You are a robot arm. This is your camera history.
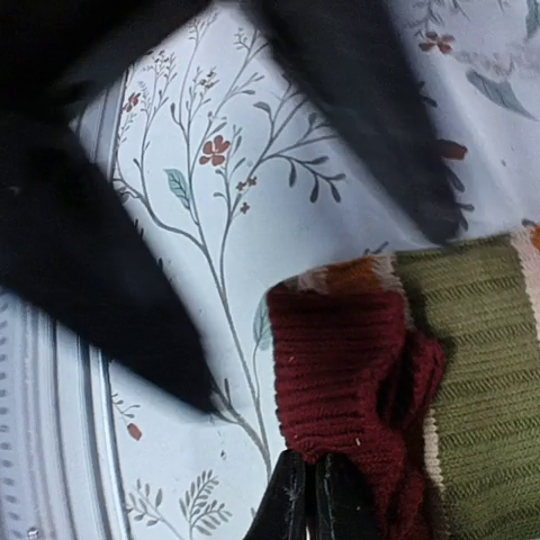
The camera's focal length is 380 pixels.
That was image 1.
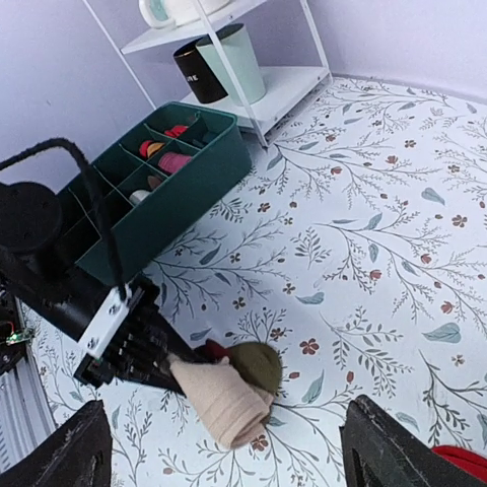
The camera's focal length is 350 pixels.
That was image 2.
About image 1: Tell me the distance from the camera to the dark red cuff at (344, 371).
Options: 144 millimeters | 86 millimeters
86 millimeters
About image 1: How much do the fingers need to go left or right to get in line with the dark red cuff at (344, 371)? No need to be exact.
7 millimeters right.
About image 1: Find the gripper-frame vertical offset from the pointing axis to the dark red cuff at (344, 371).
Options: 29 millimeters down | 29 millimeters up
29 millimeters up
